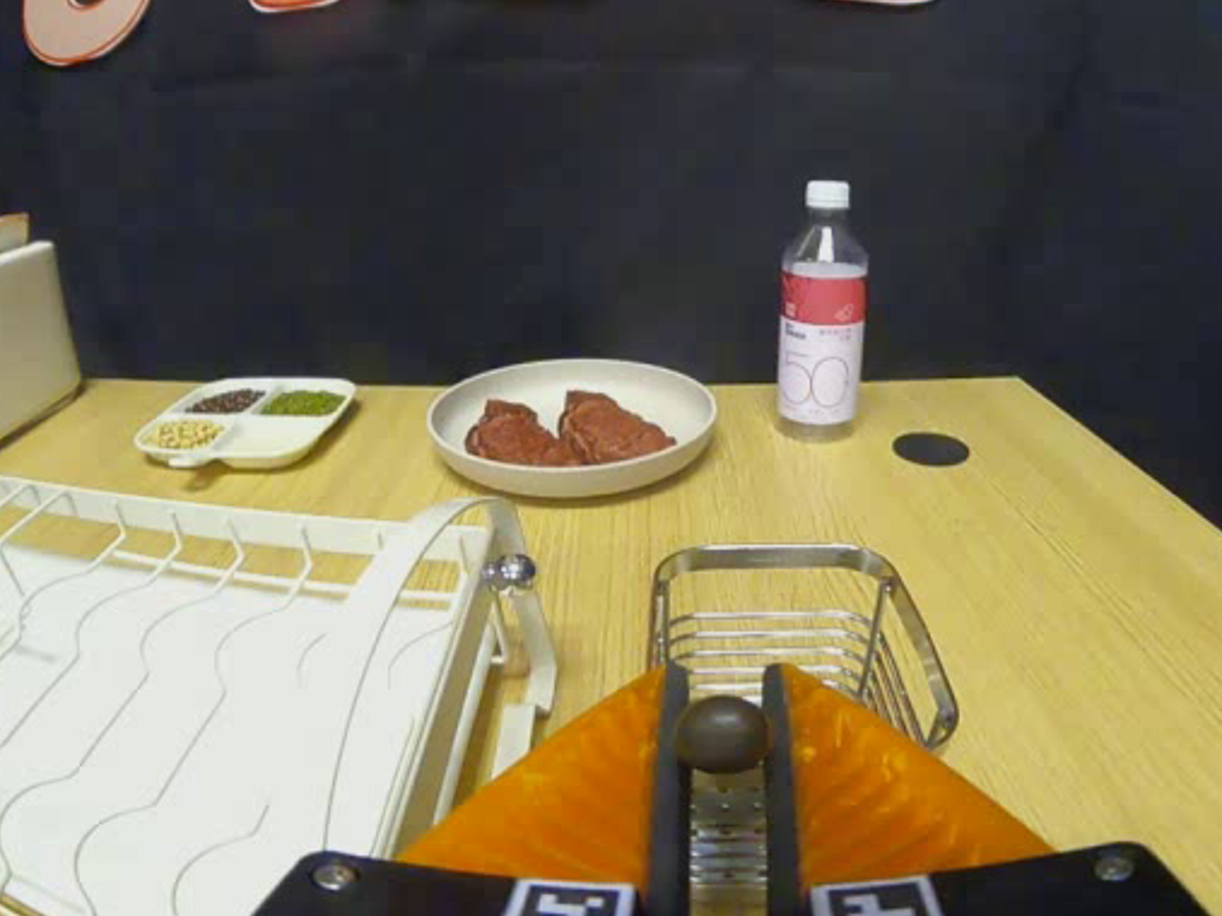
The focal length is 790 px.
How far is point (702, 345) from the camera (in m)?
0.70
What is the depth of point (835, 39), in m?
0.63
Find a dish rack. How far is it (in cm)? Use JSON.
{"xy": [112, 693], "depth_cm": 21.3}
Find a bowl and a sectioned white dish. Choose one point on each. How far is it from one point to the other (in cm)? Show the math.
Bowl: pixel (659, 391), depth ≈ 56.6 cm
Sectioned white dish: pixel (263, 439), depth ≈ 46.4 cm
Offset across the image ≈ 26.4 cm
Depth offset = 56.6 - 46.4 = 10.2 cm
Straight-line distance = sqrt(offset across the image^2 + depth offset^2) = sqrt(26.4^2 + 10.2^2) = 28.3 cm
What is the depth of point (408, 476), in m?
0.46
